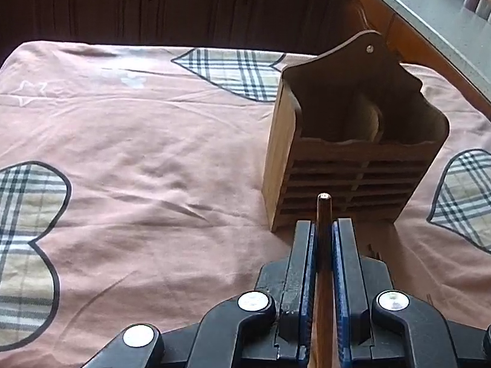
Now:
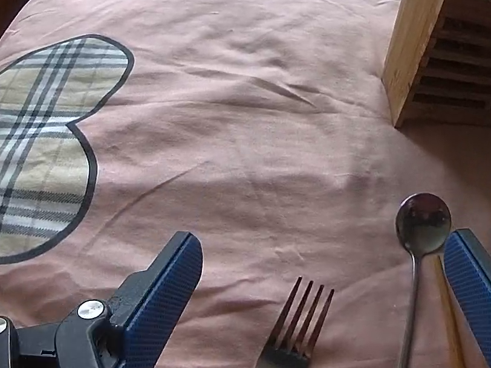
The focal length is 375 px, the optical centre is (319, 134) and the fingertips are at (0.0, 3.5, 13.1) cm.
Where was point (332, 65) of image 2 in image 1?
[222, 184]
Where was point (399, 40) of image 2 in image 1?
[269, 164]
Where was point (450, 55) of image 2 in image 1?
[303, 183]
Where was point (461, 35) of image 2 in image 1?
[309, 169]
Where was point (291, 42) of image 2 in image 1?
[189, 166]
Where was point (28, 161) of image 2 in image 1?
[5, 273]
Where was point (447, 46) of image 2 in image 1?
[299, 177]
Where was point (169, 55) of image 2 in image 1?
[96, 182]
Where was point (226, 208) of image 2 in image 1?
[152, 304]
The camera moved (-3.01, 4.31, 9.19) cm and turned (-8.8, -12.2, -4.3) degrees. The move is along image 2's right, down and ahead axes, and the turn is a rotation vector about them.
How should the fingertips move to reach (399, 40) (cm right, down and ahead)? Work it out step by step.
Match in image 1: (269, 164)
Lens distortion: too large to triangulate
Depth by eye ≈ 26.3 cm
Right of the camera ≈ 5.9 cm
Down from the camera ≈ -6.9 cm
From the fingertips = (right, down, depth) - fingertips = (5.9, -6.9, 26.3) - (0.0, 3.5, 13.1) = (5.9, -10.4, 13.2) cm
Between the fingers? no
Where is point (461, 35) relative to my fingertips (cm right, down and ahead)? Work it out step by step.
Match in image 1: (309, 169)
Lens distortion: too large to triangulate
Depth by eye ≈ 20.9 cm
Right of the camera ≈ 8.6 cm
Down from the camera ≈ -6.0 cm
From the fingertips = (right, down, depth) - fingertips = (8.6, -6.0, 20.9) - (0.0, 3.5, 13.1) = (8.6, -9.5, 7.8) cm
Between the fingers? no
